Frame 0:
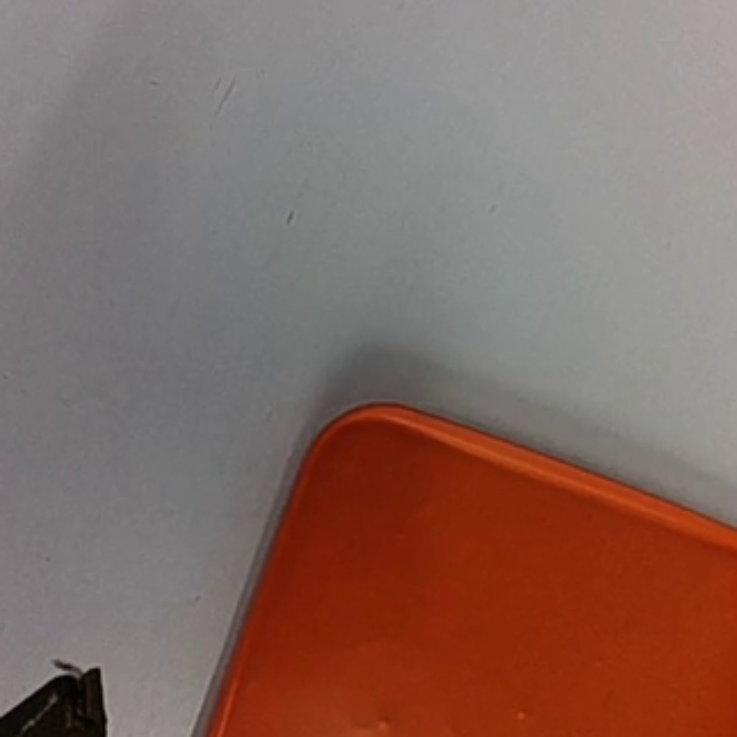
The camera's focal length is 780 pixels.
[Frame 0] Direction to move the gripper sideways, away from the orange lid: left.
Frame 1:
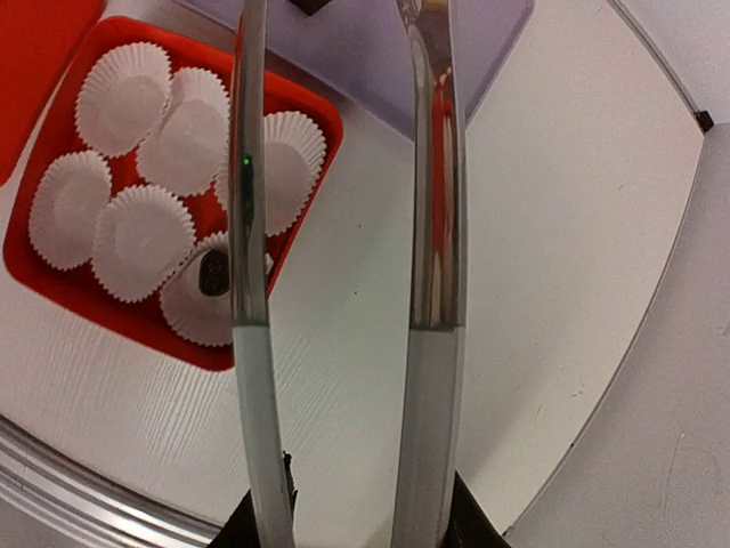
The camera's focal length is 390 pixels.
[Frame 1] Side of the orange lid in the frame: left.
